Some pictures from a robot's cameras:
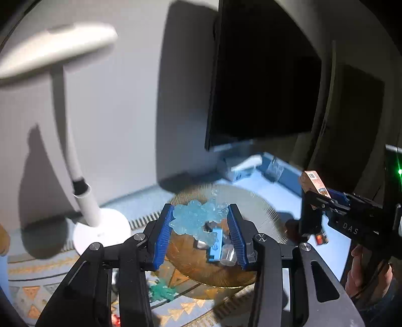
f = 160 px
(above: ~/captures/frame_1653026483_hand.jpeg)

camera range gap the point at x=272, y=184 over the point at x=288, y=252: 0.484 m
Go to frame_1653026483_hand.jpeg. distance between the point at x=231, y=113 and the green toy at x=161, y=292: 0.405 m
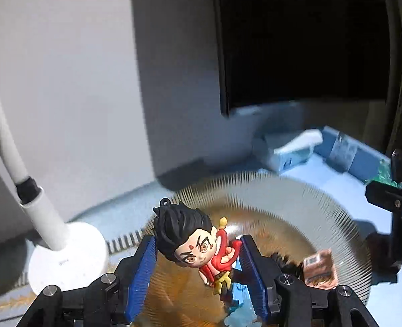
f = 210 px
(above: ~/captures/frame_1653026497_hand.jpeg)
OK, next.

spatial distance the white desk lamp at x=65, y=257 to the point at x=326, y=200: 0.396 m
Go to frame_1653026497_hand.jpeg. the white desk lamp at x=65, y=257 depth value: 0.239 m
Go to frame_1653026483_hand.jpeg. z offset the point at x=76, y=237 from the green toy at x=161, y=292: 0.047 m
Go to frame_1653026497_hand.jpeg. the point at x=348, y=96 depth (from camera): 0.423 m
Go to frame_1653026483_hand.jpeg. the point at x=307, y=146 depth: 1.386 m
